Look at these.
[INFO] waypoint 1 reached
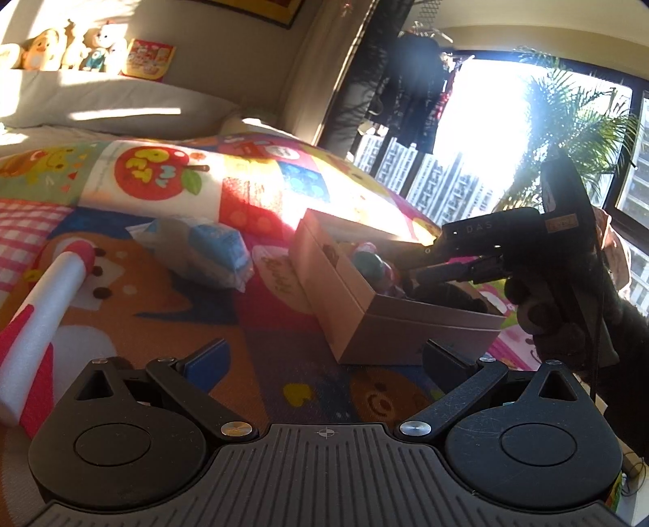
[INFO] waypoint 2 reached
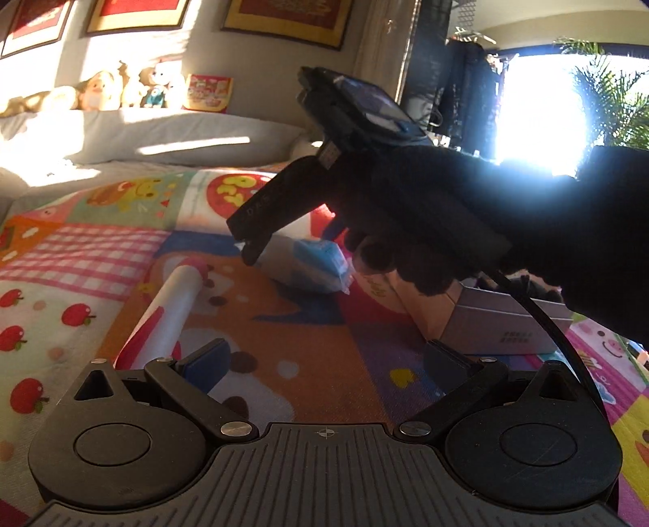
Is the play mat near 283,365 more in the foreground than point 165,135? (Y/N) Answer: Y
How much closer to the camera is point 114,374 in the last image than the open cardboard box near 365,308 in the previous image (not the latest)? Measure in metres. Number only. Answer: 0.143
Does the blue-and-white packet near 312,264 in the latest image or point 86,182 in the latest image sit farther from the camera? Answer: point 86,182 in the latest image
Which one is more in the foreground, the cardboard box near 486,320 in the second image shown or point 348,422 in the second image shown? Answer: point 348,422 in the second image shown
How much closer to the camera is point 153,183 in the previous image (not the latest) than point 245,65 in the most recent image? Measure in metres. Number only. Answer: 0.951
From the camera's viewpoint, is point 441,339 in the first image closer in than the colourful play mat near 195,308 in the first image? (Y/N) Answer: N
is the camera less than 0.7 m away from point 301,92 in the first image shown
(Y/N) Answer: N
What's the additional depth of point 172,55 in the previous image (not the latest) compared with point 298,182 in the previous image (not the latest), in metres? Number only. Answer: 0.589
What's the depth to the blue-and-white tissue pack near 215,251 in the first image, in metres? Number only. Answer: 0.233
